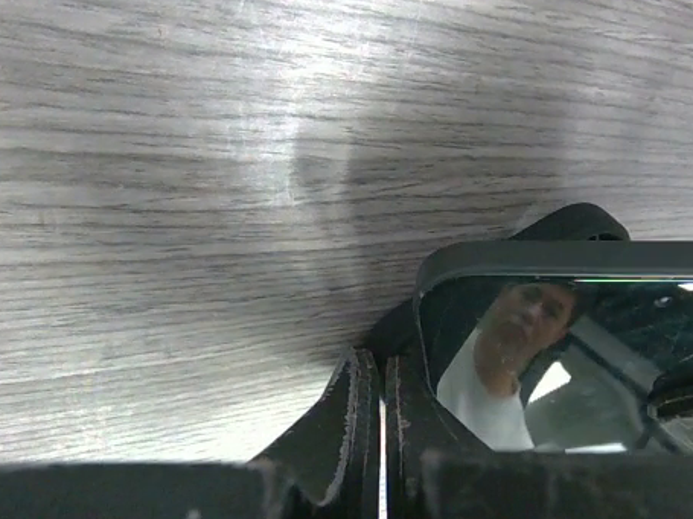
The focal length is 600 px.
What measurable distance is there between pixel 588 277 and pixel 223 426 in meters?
0.092

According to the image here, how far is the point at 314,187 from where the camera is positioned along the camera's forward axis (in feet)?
0.395

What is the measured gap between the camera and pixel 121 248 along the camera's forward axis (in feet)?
0.360

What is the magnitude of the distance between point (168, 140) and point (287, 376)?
0.065 metres

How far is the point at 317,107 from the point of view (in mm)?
112

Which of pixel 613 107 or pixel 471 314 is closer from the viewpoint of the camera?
pixel 471 314

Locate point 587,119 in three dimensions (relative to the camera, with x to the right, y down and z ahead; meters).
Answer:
(0.059, -0.034, 0.143)

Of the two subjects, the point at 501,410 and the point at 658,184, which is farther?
the point at 658,184

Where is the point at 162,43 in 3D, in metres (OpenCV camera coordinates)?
(-0.028, -0.033, 0.095)

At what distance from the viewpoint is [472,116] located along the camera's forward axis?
0.128 m

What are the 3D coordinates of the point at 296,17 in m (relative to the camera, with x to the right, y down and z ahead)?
(-0.008, -0.040, 0.102)

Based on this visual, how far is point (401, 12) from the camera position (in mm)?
109

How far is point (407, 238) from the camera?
138 millimetres

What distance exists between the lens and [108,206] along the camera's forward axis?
0.344ft

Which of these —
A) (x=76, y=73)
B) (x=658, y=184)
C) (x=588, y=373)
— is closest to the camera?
(x=76, y=73)

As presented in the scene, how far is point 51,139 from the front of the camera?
0.314ft

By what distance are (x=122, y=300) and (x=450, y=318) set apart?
61 millimetres

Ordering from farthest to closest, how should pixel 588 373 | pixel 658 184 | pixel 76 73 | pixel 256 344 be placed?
pixel 658 184
pixel 256 344
pixel 588 373
pixel 76 73

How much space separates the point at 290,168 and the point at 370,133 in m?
0.018

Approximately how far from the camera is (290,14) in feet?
0.332

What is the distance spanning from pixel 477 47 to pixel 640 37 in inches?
1.84

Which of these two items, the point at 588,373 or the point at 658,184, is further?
the point at 658,184
